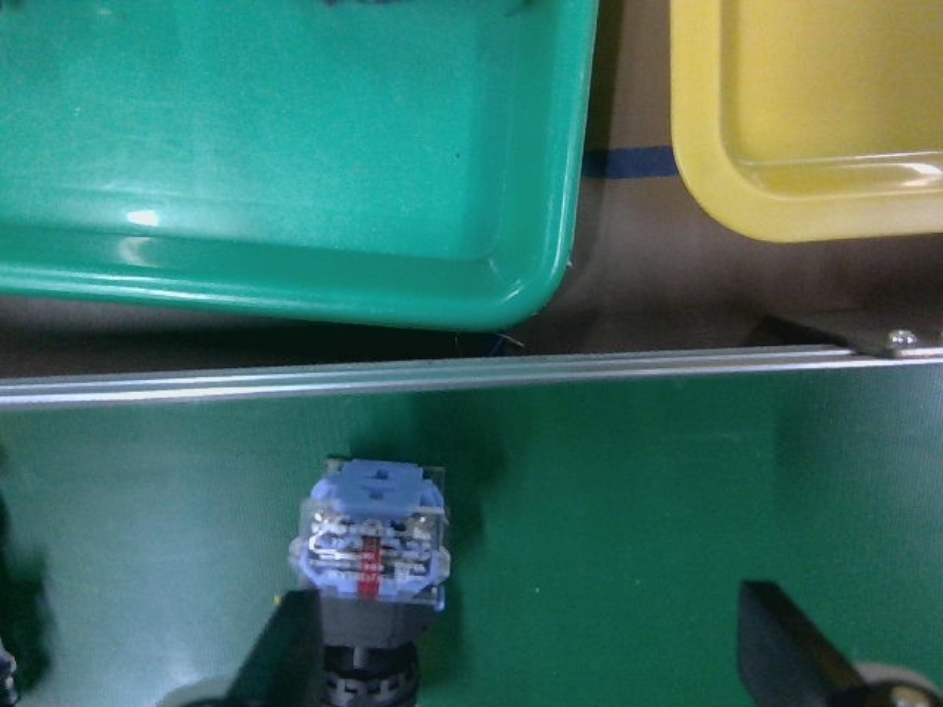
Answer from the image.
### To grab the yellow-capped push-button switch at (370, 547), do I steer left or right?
In this image, the yellow-capped push-button switch at (370, 547) sits on the gripper's left.

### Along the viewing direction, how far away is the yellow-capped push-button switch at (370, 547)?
From where the picture was taken, the yellow-capped push-button switch at (370, 547) is about 160 millimetres away.

